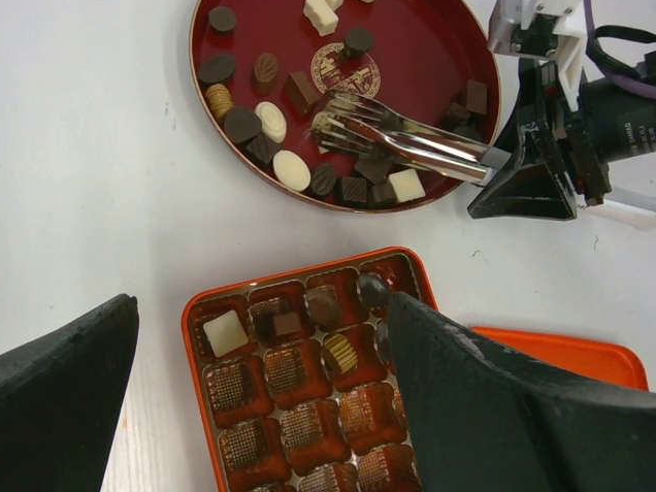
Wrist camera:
Prompt: which one closer to gripper, the red plate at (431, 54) or the cream-white chocolate at (267, 110)?
A: the red plate B: the cream-white chocolate
Response: B

